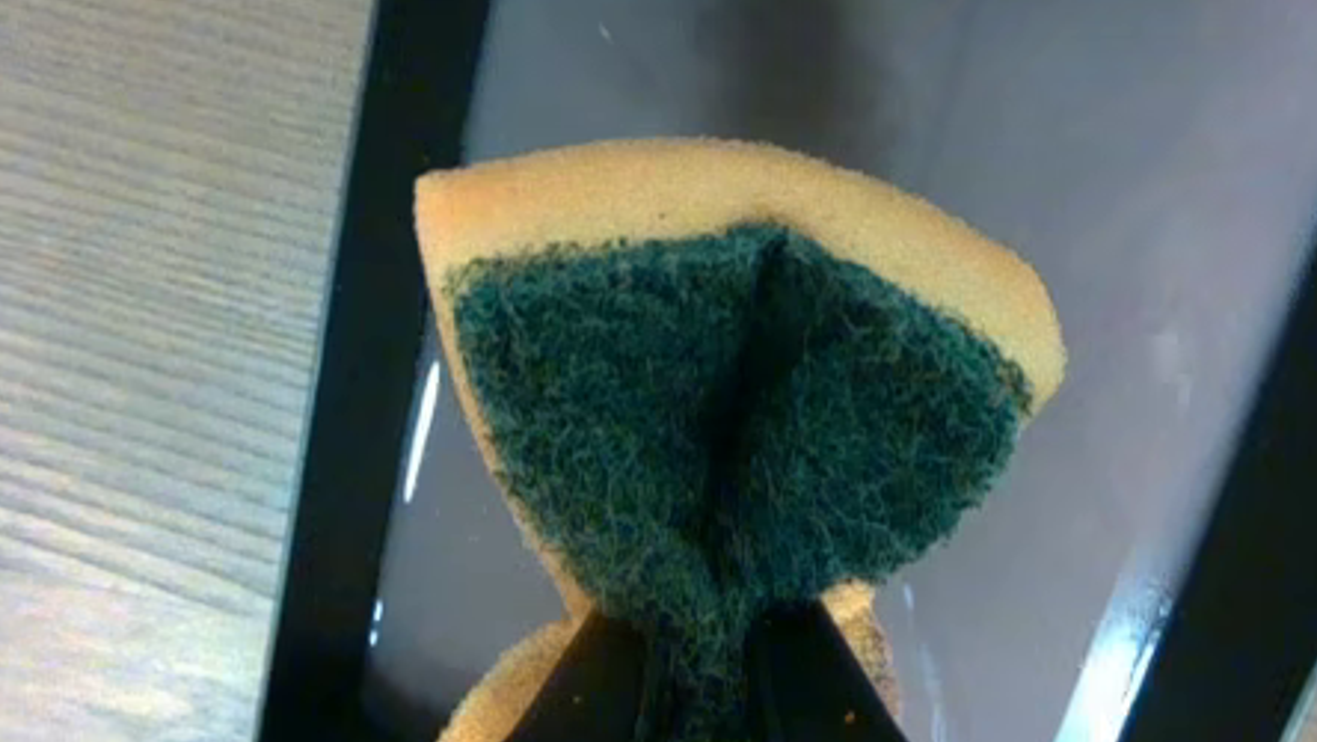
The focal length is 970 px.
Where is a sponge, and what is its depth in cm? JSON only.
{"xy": [757, 354], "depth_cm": 8.3}
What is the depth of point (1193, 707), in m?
0.201
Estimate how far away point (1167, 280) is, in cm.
19.6
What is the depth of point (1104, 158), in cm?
19.1
